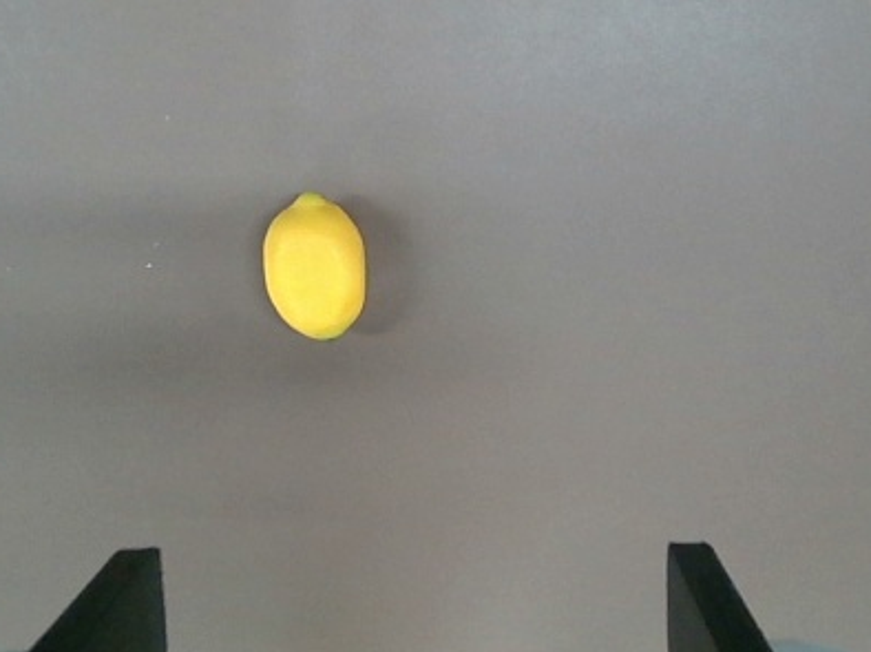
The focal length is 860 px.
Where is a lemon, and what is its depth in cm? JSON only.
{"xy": [317, 266], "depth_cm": 51.2}
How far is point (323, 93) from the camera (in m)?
0.54
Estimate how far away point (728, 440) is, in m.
0.58
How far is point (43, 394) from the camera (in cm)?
57.7
